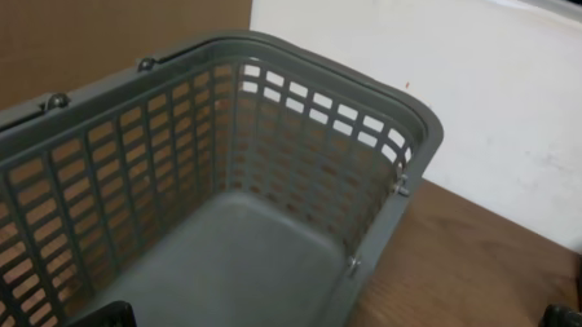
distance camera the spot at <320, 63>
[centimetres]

50.3

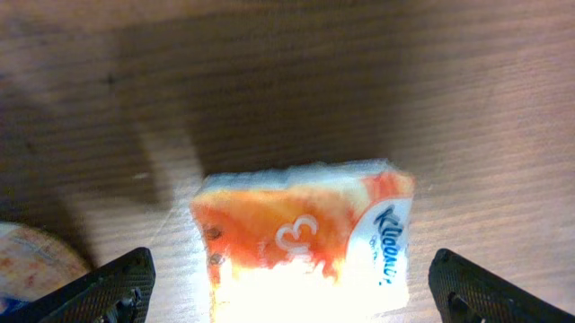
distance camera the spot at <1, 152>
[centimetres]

10.0

